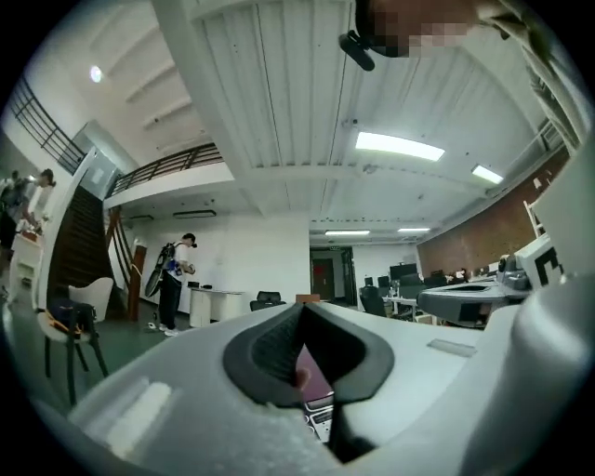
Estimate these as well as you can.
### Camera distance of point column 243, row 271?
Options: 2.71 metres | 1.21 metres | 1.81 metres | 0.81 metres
2.71 metres

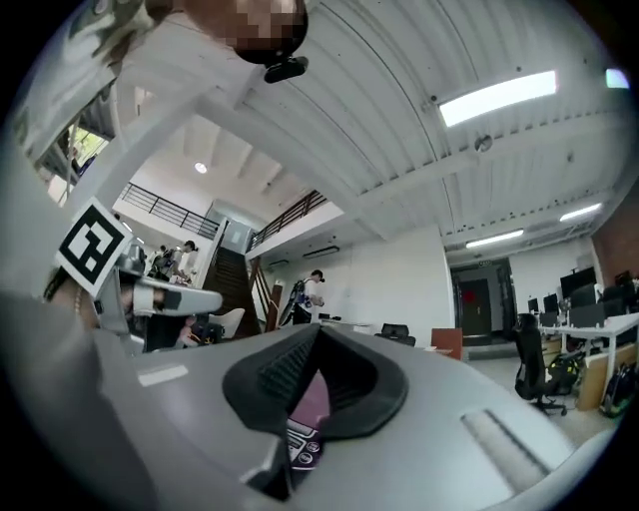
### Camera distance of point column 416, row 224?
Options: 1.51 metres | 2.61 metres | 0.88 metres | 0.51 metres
2.61 metres

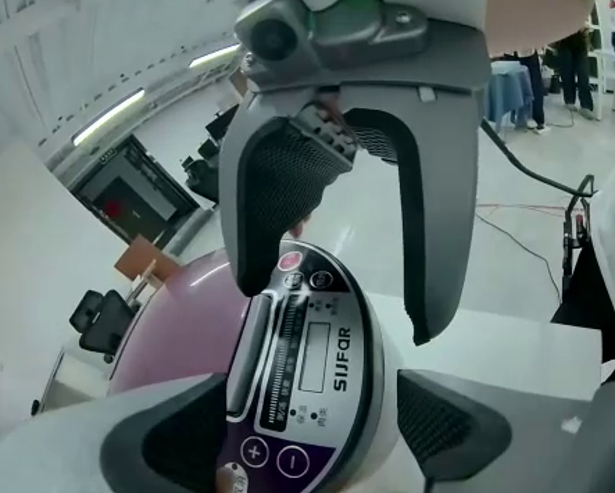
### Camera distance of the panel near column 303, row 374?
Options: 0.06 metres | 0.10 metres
0.10 metres

